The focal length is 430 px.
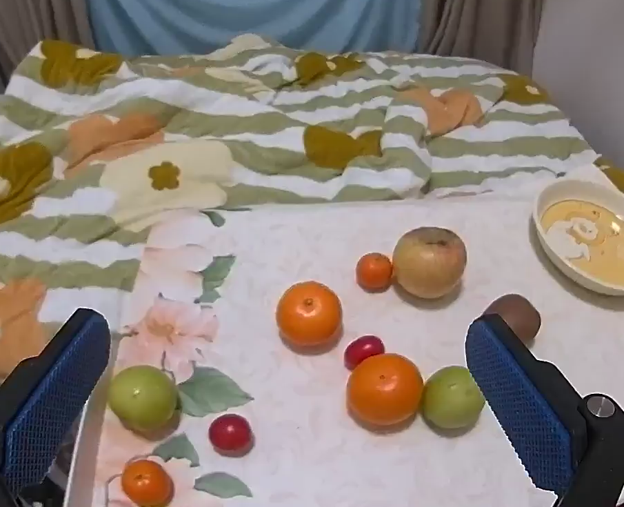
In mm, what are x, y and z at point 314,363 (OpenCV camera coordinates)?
(3, 98, 370)

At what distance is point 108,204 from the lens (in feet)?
2.528

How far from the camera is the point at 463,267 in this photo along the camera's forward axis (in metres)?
0.385

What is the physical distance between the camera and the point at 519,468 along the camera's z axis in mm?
288

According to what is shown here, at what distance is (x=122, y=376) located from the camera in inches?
11.98

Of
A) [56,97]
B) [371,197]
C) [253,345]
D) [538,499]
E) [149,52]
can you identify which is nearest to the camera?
[538,499]

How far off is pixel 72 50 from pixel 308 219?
96.6 cm

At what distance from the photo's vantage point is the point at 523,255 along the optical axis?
0.453 metres

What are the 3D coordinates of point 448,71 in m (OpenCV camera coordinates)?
(0.452, -0.577, 1.240)

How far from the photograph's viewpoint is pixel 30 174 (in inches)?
32.76

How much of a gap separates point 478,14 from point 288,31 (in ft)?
2.488

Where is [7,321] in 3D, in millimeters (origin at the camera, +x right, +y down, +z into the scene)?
(-521, 138, 596)

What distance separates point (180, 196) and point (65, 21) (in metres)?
1.018

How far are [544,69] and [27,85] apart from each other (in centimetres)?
170.5

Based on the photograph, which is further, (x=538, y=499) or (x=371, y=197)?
(x=371, y=197)

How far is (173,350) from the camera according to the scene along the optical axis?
0.374 metres

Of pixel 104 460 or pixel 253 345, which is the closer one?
pixel 104 460

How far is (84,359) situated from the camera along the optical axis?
93 millimetres

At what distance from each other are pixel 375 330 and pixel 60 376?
1.101 feet

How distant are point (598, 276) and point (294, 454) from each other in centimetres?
38.2

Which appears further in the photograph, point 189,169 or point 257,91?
point 257,91

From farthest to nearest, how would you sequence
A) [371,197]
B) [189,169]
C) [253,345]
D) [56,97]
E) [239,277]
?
[56,97], [189,169], [371,197], [239,277], [253,345]

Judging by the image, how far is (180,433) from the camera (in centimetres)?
31.9
